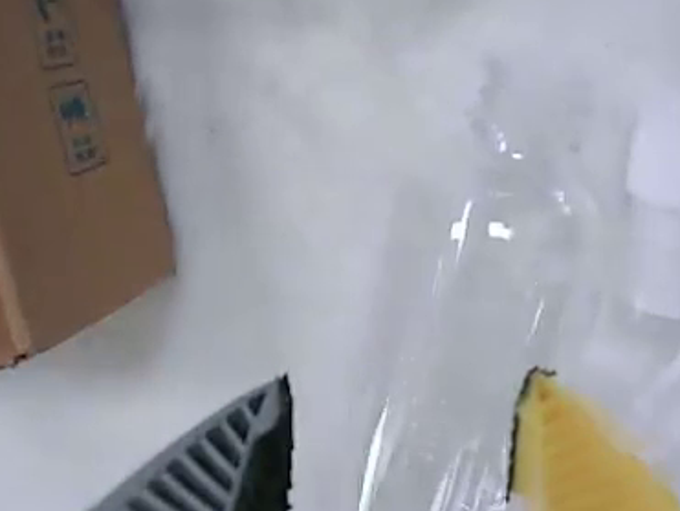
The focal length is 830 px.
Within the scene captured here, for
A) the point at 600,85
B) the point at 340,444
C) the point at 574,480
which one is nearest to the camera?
the point at 574,480

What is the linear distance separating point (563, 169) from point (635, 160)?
15 mm

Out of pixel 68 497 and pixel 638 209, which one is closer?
pixel 638 209

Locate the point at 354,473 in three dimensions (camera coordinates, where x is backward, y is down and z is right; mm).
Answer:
(-228, 61, 4)

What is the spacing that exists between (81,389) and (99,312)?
0.081 m

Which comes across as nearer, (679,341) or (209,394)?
(679,341)

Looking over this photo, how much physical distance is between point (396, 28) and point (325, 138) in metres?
0.031

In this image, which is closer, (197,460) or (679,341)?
(197,460)

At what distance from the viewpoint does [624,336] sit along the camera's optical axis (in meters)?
0.182

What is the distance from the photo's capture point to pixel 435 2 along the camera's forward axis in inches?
6.96

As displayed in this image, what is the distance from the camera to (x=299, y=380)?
0.226 meters

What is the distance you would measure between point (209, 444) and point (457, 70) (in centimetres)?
10.3

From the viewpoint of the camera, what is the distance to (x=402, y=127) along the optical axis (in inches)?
7.45

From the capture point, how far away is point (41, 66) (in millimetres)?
183

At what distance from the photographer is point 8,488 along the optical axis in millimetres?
308

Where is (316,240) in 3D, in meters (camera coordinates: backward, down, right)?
(-0.209, -0.004, -0.006)

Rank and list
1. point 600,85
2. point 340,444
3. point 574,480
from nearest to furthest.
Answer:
1. point 574,480
2. point 600,85
3. point 340,444

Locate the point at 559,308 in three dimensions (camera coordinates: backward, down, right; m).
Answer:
(-0.186, 0.012, 0.050)

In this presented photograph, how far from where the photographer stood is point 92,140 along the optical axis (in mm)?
196

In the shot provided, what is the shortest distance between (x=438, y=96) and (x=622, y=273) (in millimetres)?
56

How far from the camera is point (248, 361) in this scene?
23.2 cm

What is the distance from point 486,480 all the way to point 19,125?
0.139 m

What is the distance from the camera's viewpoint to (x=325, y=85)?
194 millimetres
